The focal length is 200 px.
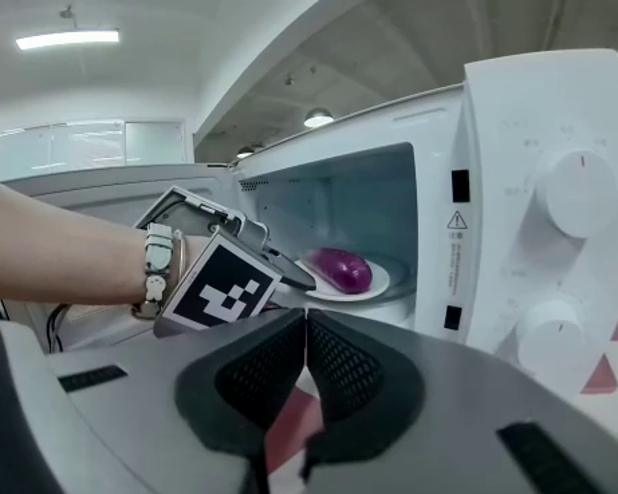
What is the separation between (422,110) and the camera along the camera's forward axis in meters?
0.11

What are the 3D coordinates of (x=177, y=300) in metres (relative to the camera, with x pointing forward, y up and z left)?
(0.093, -0.029, 0.066)

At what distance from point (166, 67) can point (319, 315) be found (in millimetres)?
4064

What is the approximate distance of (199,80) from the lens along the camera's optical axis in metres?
2.34

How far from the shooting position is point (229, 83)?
5.432ft

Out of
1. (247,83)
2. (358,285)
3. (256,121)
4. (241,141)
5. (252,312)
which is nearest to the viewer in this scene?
(252,312)

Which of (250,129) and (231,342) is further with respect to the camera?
(250,129)

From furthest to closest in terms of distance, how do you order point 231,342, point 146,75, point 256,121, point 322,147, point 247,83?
point 256,121 > point 146,75 > point 247,83 > point 322,147 > point 231,342

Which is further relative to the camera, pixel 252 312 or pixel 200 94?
pixel 200 94

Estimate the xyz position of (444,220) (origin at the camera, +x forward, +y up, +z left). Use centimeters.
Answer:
(12.9, 1.7, -9.7)

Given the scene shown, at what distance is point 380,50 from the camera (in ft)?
7.60

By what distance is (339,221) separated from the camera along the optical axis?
0.50 metres

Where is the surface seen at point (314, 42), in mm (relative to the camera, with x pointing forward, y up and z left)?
(2133, 3073, -79)

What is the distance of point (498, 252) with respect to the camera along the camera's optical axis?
8.8 cm

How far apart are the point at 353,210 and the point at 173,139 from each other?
348.2 cm

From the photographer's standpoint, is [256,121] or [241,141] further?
[241,141]

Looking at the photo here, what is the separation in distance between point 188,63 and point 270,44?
244.2cm

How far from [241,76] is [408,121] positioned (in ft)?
7.17

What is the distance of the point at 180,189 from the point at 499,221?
24.1 cm

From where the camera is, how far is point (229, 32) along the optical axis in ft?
4.82

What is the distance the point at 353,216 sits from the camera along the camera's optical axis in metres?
0.47

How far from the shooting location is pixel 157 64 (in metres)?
1.91

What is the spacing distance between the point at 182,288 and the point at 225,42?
299.1 centimetres
